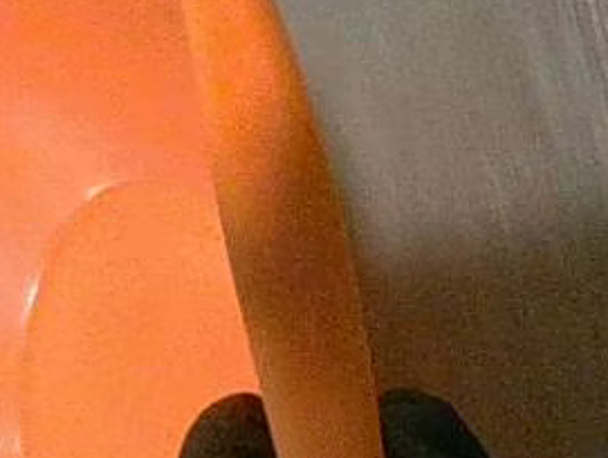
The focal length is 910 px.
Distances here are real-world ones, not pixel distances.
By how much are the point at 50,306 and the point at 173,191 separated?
0.047 m

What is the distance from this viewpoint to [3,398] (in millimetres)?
203

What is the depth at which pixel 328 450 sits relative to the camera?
66mm

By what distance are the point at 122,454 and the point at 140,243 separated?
0.044m

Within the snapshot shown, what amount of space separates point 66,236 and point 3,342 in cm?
3.2

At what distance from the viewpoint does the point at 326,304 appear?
0.066m

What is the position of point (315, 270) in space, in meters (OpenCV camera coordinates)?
(0.001, 0.003, 0.066)

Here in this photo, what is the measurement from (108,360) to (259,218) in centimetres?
12.6

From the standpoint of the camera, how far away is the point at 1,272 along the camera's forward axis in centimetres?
19.9

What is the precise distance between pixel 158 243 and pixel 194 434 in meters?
0.097

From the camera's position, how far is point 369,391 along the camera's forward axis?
0.068m

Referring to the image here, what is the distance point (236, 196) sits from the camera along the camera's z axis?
66mm

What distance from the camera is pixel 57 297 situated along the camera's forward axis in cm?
19.4

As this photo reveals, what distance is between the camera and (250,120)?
0.067 m

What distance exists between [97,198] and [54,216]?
14mm

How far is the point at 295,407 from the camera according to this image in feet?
0.217

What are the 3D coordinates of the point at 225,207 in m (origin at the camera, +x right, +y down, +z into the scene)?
(-0.006, -0.001, 0.067)

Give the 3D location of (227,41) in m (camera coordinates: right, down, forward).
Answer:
(-0.006, -0.014, 0.069)
